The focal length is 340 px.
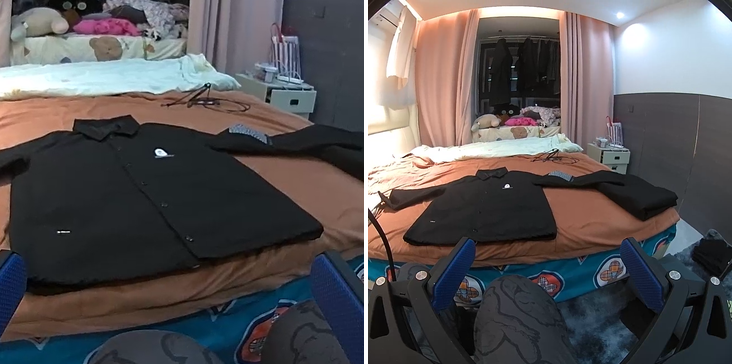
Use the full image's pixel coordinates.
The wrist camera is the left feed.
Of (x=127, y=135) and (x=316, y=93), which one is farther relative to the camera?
(x=316, y=93)

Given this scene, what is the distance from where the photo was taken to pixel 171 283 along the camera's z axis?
43.0 cm

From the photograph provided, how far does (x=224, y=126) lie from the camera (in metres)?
1.085

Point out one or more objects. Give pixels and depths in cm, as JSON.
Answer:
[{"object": "jacket", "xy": [140, 205], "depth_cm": 57.0}]

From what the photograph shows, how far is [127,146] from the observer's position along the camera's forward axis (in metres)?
0.807

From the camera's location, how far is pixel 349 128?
192.1cm

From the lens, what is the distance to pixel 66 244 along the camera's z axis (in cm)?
44.7

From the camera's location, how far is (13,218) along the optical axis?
491 millimetres

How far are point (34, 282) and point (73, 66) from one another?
151.0 centimetres

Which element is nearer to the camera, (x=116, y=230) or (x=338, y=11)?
(x=116, y=230)

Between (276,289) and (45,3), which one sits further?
(45,3)

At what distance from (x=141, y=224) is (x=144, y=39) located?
179.6 cm

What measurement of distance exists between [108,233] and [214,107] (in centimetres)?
90.0

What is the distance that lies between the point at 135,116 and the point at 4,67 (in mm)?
1116

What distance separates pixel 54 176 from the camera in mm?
632

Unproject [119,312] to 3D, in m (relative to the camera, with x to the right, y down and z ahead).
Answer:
(-0.078, 0.168, 0.412)

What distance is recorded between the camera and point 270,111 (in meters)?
1.299

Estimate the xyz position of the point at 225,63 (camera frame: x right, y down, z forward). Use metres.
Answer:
(0.291, -0.771, 2.133)
